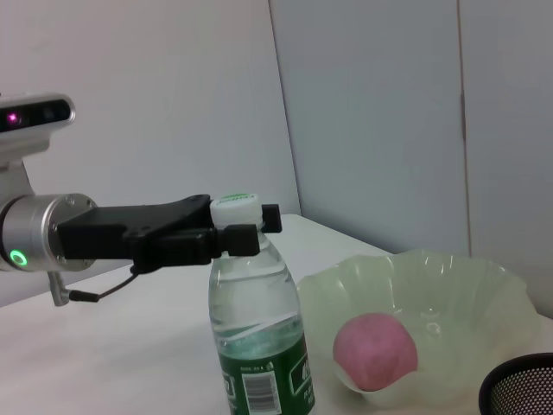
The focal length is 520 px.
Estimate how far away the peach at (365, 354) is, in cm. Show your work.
True size ≈ 5.9 cm
Edge pixels: (342, 368), (407, 331)
Apparent size = √((407 − 342)² + (368 − 331)²) = 75 px
Distance from the camera = focal length × true size ÷ apparent size = 520 × 5.9 ÷ 75 = 40.9 cm
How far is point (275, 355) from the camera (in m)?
0.336
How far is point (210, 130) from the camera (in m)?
0.810
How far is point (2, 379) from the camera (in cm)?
53.8
